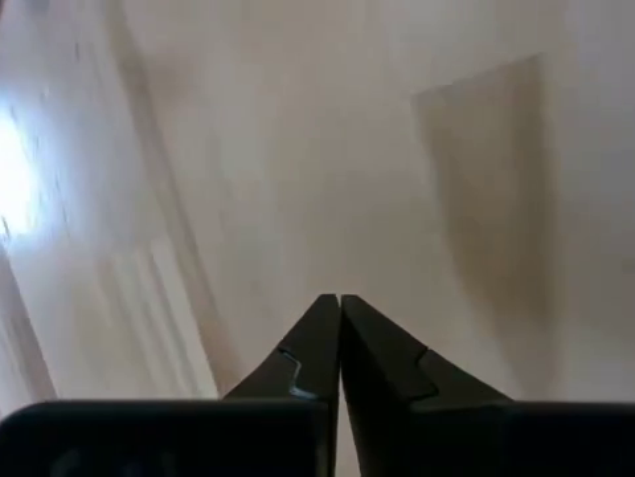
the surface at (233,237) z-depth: 5.7 inches
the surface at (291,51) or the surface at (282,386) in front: The surface at (282,386)
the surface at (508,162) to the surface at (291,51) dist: 2.7 inches
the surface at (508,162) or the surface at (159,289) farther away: The surface at (159,289)
